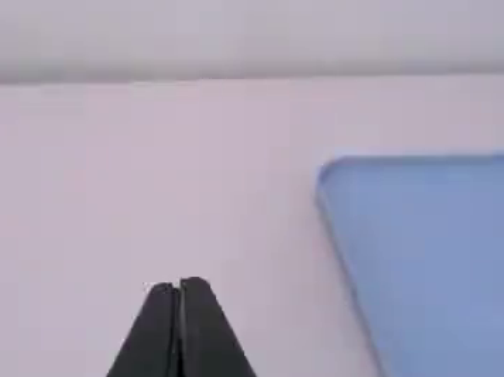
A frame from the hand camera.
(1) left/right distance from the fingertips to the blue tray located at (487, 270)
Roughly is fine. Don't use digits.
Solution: right: nineteen centimetres
